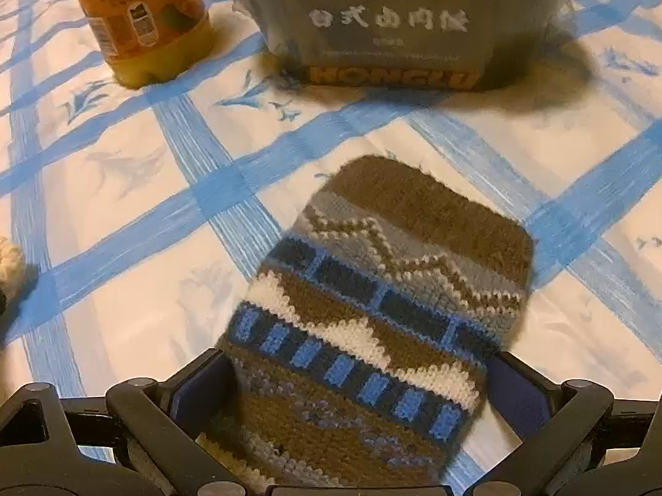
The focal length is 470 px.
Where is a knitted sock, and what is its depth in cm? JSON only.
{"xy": [368, 325], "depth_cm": 15.3}
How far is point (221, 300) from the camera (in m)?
0.189
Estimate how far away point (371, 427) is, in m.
0.136
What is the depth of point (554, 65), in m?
0.267
